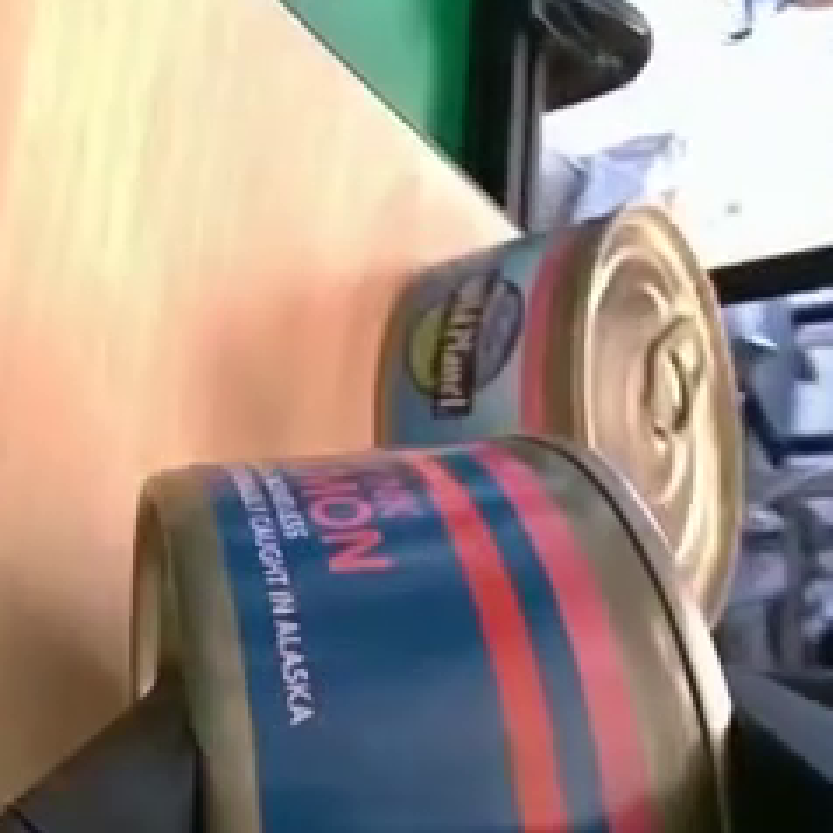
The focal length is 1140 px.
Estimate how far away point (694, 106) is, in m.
3.334
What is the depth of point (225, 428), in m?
0.174
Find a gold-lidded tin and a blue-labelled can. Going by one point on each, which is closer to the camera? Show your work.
Gold-lidded tin: pixel (554, 337), depth ≈ 19.7 cm
Blue-labelled can: pixel (414, 610), depth ≈ 9.0 cm
Depths: 9.0 < 19.7
Answer: blue-labelled can
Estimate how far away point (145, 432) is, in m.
0.160
